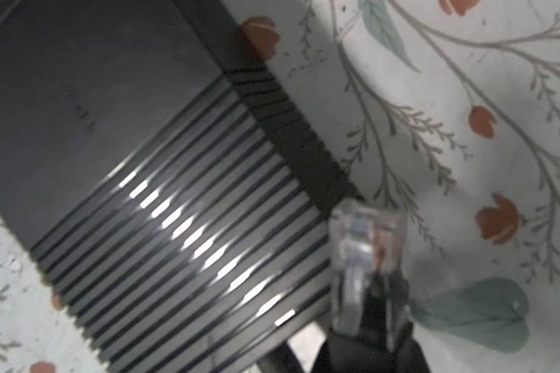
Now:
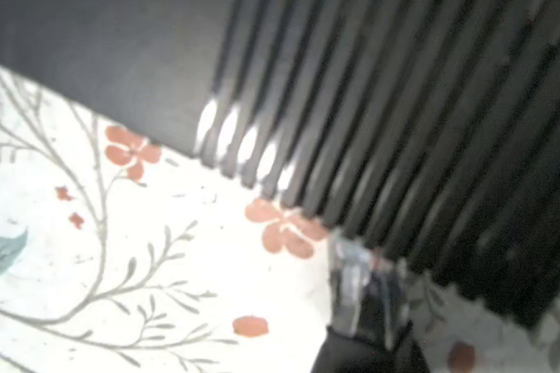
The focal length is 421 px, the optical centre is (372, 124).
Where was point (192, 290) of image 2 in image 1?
[3, 340]
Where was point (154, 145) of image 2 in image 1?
out of view
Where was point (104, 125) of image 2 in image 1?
out of view
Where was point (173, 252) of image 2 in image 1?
out of view
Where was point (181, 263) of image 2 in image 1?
out of view
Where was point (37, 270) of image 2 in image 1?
out of view
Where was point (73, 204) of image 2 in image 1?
out of view
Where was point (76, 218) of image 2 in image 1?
out of view
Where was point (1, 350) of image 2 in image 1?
out of view
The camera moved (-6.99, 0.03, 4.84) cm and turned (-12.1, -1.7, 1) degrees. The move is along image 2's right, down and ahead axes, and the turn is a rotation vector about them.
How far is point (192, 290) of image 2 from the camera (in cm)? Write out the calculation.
Same point in image 1: (3, 340)
Lens distortion: small, but non-square pixels can throw off triangulation
Depth ~ 9.9 cm
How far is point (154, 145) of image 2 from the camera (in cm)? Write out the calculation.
Same point in image 1: out of view, so can't triangulate
Depth ~ 8.8 cm
